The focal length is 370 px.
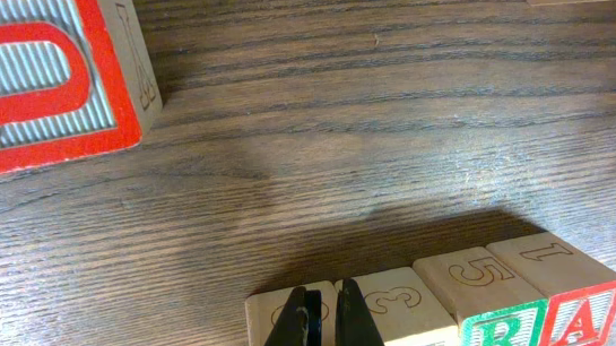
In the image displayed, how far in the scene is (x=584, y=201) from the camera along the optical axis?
0.14 meters

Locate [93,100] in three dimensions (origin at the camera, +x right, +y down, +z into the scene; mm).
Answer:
(-37, -12, 63)

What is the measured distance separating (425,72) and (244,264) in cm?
8.1

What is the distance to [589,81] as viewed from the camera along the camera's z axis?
122 mm

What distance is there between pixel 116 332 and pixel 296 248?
2.46 inches

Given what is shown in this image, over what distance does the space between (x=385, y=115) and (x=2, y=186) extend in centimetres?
10.4

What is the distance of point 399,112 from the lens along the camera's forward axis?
110 mm

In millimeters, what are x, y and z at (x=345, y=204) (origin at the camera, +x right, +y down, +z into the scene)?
(12, 10, 117)

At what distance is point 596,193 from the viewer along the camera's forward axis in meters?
0.14

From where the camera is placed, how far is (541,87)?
0.12 meters

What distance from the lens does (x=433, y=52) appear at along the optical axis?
106 millimetres

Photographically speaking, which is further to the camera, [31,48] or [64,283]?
[64,283]

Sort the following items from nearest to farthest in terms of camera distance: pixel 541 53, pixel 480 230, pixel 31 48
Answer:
pixel 31 48, pixel 541 53, pixel 480 230

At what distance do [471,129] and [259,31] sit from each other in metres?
0.07

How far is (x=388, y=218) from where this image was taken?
0.12 meters

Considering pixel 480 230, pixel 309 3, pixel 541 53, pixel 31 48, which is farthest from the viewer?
pixel 480 230

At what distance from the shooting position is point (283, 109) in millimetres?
102

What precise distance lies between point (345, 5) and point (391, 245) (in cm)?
7.9

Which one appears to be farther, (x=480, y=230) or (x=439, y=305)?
(x=480, y=230)

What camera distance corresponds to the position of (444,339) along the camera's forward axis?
0.348 feet

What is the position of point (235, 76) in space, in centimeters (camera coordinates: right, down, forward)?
(-1.9, -2.5, 9.6)

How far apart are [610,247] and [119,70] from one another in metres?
0.20
